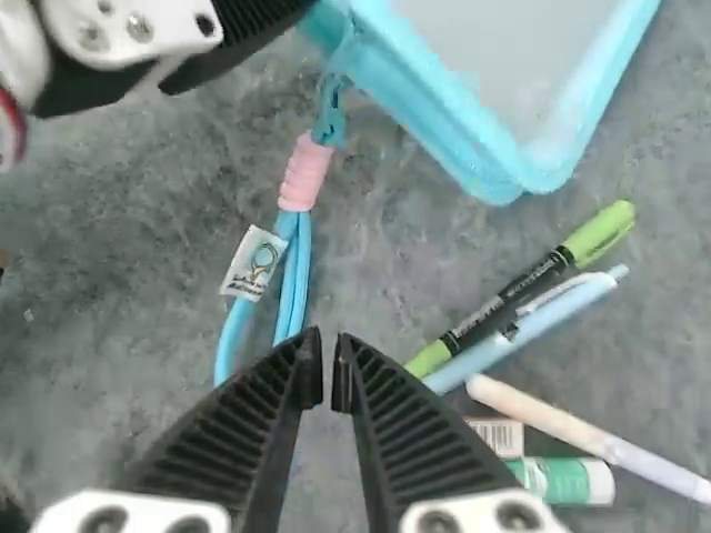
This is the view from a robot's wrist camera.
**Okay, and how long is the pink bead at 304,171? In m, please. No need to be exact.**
Maybe 0.03 metres.

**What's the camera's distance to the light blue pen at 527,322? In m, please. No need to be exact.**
The camera is 0.24 metres from the light blue pen at 527,322.

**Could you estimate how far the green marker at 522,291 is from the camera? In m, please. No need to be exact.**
The green marker at 522,291 sits about 0.24 metres away.

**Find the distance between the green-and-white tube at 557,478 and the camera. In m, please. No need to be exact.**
Estimated at 0.23 metres.

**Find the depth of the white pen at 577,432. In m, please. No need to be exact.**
Estimated at 0.24 metres.

